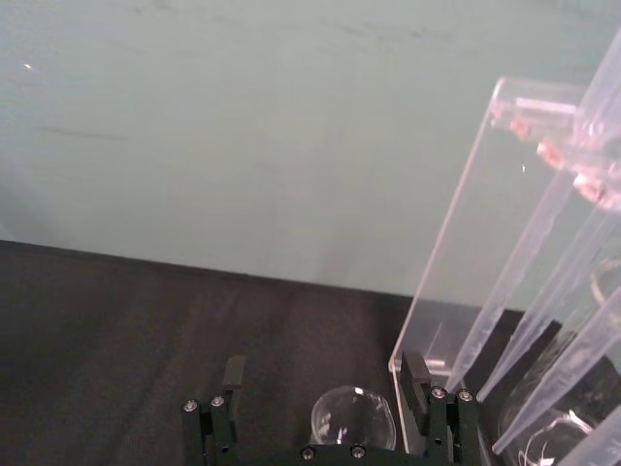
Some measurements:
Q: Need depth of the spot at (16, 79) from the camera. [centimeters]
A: Roughly 50.3 centimeters from the viewpoint.
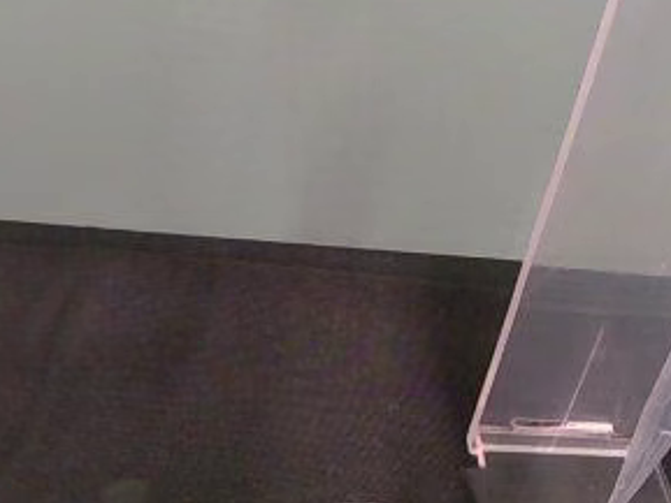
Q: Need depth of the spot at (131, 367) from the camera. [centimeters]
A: Roughly 25.3 centimeters from the viewpoint.
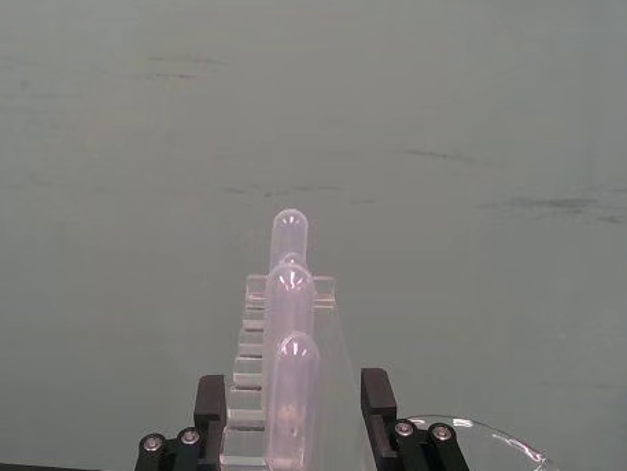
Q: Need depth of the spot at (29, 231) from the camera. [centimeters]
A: Roughly 61.4 centimeters from the viewpoint.
